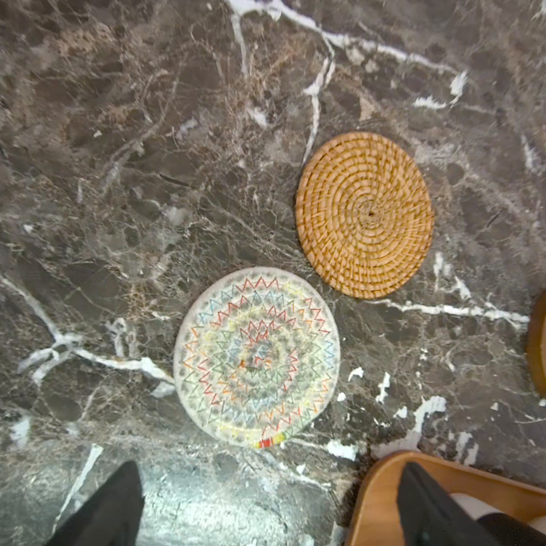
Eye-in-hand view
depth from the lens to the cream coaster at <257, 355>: 20 cm.
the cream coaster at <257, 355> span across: 11 cm.
